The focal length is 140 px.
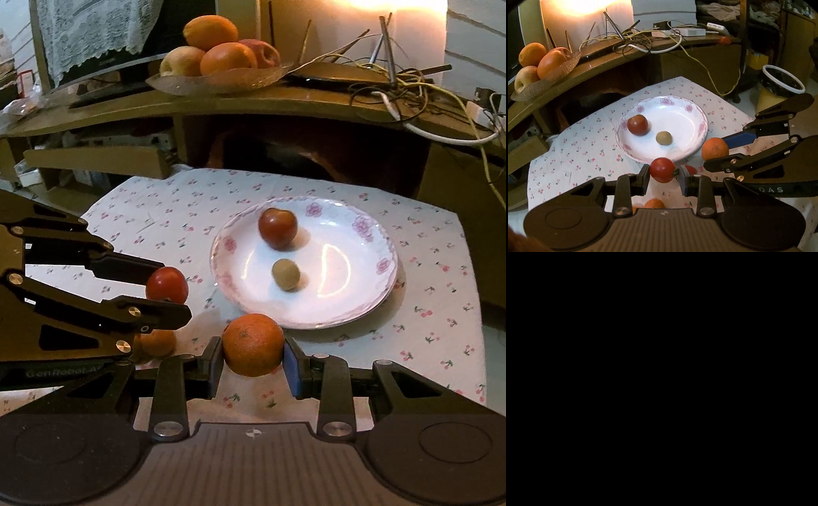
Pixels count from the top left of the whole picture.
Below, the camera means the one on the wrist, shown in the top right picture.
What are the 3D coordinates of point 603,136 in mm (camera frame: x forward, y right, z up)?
(316, -142, -5)

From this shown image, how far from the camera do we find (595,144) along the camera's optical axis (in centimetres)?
30.1

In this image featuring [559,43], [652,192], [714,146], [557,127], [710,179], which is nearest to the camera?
[710,179]

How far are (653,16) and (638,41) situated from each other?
0.335m

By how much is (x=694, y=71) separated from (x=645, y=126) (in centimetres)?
32.5

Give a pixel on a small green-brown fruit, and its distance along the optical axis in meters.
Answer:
(663, 138), 0.261 meters

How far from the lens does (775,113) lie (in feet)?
0.424

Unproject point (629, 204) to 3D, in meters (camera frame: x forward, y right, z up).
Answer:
(0.066, -0.018, -0.036)

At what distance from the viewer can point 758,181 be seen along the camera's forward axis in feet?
0.274

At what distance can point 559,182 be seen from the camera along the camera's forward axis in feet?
0.775

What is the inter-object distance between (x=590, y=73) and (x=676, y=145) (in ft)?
0.882

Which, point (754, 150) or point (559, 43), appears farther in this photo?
point (559, 43)

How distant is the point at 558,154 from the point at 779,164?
1.344 ft

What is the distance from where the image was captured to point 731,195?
72mm

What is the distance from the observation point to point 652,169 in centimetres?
14.5

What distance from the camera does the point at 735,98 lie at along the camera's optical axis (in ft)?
2.538

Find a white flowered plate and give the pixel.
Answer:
(688,120)

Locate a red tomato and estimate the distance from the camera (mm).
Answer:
[637,124], 273 mm

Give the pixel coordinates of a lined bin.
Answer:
[783,81]

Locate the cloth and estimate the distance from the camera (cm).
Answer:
(586, 147), 29.7 cm

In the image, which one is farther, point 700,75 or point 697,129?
point 700,75

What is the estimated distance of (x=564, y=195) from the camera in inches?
2.37
